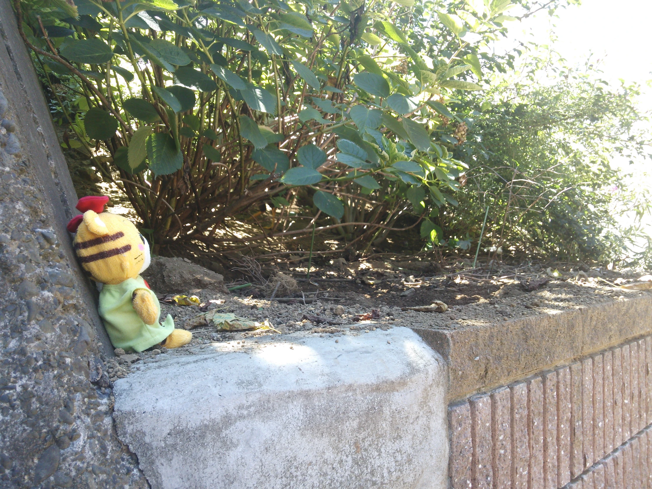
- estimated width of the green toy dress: 0.085 metres
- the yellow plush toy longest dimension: 0.178 metres
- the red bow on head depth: 0.672 metres
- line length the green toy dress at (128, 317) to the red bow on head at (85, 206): 0.131 metres
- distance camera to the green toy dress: 0.671 metres
